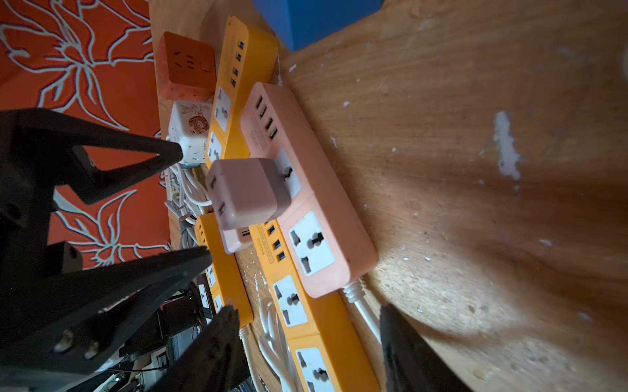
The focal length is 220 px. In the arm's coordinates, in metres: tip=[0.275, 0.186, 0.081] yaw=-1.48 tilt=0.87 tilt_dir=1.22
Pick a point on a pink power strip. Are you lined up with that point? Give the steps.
Pink power strip: pixel (330, 245)
Spot straight below the gripper: (387, 266)
Offset right in the image ≈ -0.024 m
Offset up in the image ≈ 0.013 m
Image right, in the arm's axes = (cos(yaw), sin(yaw)) = (cos(-1.48), sin(-1.48)) = (0.091, -0.996)
Image up, in the arm's axes = (-sin(yaw), cos(yaw)) = (0.996, 0.091)
Move = offset right × image right + offset up × image up = -0.024 × (0.091, -0.996) + 0.013 × (0.996, 0.091) = (0.011, 0.025) m
New position = tip + move = (0.275, 0.186) + (0.011, 0.025) = (0.286, 0.211) m
Distance to move = √(0.011² + 0.025²) = 0.027 m
Lined up (within 0.02 m)? 0.027 ≥ 0.02, so no
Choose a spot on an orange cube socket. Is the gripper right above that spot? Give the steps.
Orange cube socket: pixel (184, 57)
Spot straight below the gripper: (387, 266)
Offset right in the image ≈ -0.265 m
Offset up in the image ≈ 0.183 m
Image right, in the arm's axes = (cos(yaw), sin(yaw)) = (cos(-1.48), sin(-1.48)) = (0.091, -0.996)
Image up, in the arm's axes = (-sin(yaw), cos(yaw)) = (0.996, 0.091)
Move = offset right × image right + offset up × image up = -0.265 × (0.091, -0.996) + 0.183 × (0.996, 0.091) = (0.158, 0.281) m
New position = tip + move = (0.275, 0.186) + (0.158, 0.281) = (0.433, 0.467) m
Distance to move = √(0.158² + 0.281²) = 0.322 m
Lined up (within 0.02 m)? 0.322 ≥ 0.02, so no
